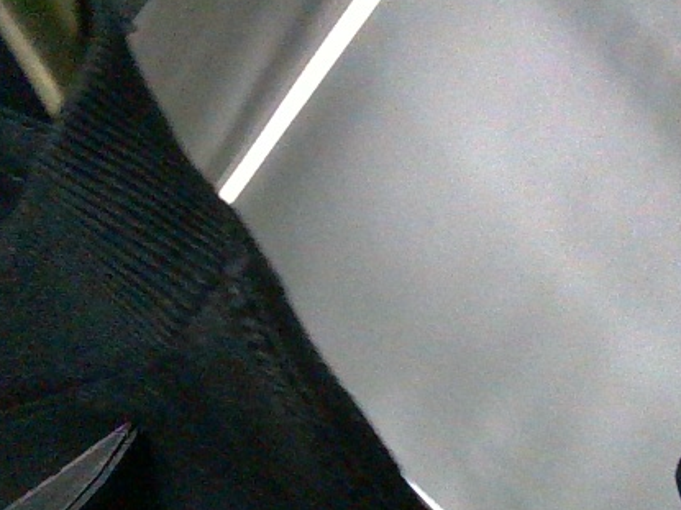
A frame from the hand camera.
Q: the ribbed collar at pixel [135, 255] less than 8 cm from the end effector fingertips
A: yes
